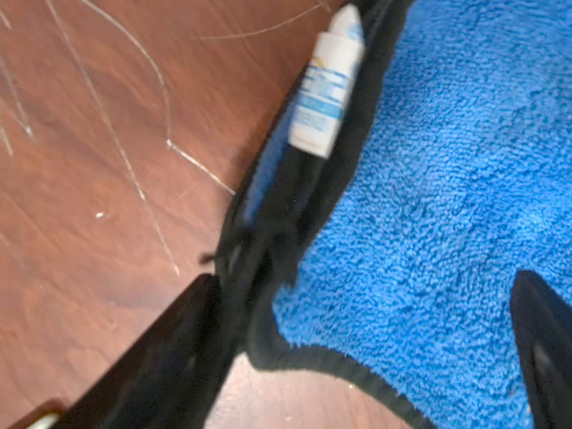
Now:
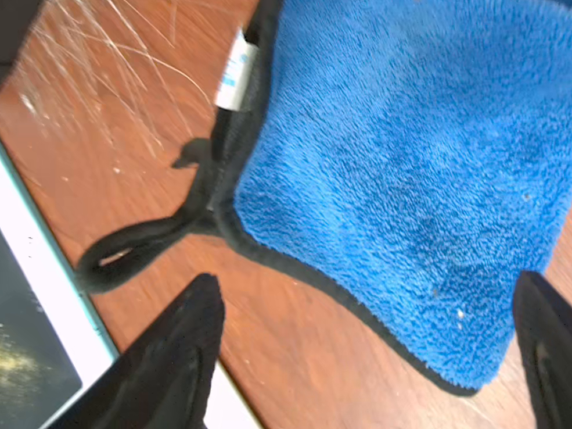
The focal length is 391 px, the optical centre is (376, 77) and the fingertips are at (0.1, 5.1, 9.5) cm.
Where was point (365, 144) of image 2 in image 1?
[451, 204]
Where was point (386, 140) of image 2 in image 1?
[477, 202]
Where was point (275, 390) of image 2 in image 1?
out of view
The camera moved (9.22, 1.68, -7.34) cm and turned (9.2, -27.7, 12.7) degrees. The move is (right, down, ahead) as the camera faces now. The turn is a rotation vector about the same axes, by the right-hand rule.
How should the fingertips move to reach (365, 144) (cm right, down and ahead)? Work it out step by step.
Match in image 1: (451, 204)
Lens distortion: small
Corrected for the turn = (451, 204) rotated by (-9.2, 27.7, -12.7) degrees = (754, 275)
Disparity in x = 754 − 365 = 389 px
Pixels from centre = 754 − 376 = 378 px
Depth = (focal length × move right − pixels from centre × move ahead) ÷ disparity = (391 × 9.22 − 378 × (-7.34)) ÷ 389 = (3605.02 − (-2774.52)) ÷ 389 = 6379.54 ÷ 389 = 16.4 cm
Right of the camera ≈ -0.4 cm
Down from the camera ≈ 2.6 cm
Offset = (right, down, depth) − fingertips = (-0.4, 2.6, 16.4) − (0.1, 5.1, 9.5) = (-0.5, -2.5, 6.9) cm
If I closed now, would that point be between the fingertips? no
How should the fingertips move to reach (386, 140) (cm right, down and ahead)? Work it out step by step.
Match in image 1: (477, 202)
Lens distortion: small
Corrected for the turn = (477, 202) rotated by (-9.2, 27.7, -12.7) degrees = (801, 271)
Disparity in x = 801 − 386 = 415 px
Pixels from centre = 801 − 376 = 425 px
Depth = (focal length × move right − pixels from centre × move ahead) ÷ disparity = (391 × 9.22 − 425 × (-7.34)) ÷ 415 = (3605.02 − (-3119.5)) ÷ 415 = 6724.52 ÷ 415 = 16.2 cm
Right of the camera ≈ 0.4 cm
Down from the camera ≈ 2.4 cm
Offset = (right, down, depth) − fingertips = (0.4, 2.4, 16.2) − (0.1, 5.1, 9.5) = (0.3, -2.7, 6.7) cm
If I closed now, would that point be between the fingertips? no
